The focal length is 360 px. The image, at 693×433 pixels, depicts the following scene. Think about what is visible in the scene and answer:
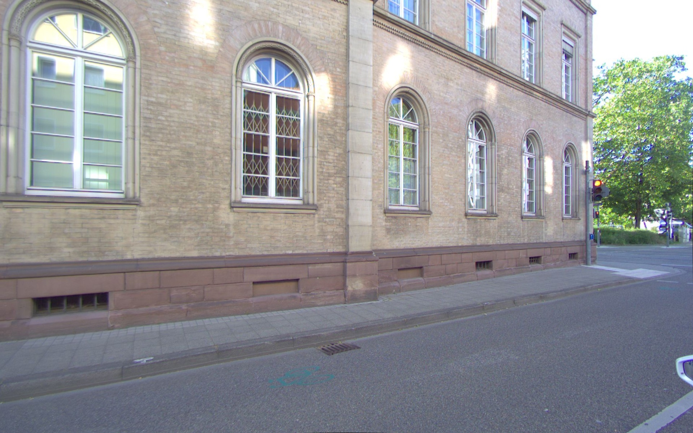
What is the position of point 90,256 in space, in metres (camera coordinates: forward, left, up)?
(5.04, 3.67, -0.50)

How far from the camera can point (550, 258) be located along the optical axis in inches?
502

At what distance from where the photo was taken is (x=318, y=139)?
263 inches

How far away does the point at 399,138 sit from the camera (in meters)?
8.56

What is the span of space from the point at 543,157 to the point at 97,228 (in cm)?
1302

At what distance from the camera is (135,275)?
5239 mm

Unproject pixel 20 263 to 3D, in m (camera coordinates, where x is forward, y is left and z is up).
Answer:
(4.69, 4.34, -0.57)

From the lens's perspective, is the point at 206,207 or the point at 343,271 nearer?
the point at 206,207

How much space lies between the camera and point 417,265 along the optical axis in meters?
8.54

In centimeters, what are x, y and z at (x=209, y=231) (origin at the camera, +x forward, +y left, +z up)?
(583, 230, -19)

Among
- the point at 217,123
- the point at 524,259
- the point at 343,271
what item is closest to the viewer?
the point at 217,123

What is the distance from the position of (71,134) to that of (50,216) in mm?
1176

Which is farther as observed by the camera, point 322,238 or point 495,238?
point 495,238

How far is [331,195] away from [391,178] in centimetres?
225

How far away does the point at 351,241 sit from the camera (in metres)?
6.93

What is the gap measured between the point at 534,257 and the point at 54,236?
1279 centimetres

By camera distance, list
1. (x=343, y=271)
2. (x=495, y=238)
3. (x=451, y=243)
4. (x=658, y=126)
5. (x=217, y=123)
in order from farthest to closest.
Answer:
(x=658, y=126) → (x=495, y=238) → (x=451, y=243) → (x=343, y=271) → (x=217, y=123)

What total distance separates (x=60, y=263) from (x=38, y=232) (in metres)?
0.48

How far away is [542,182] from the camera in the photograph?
1250cm

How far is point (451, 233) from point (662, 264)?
10.7 metres

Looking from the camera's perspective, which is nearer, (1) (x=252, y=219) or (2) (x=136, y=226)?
(2) (x=136, y=226)

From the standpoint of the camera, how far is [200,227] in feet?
18.9

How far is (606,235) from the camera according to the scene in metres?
31.0
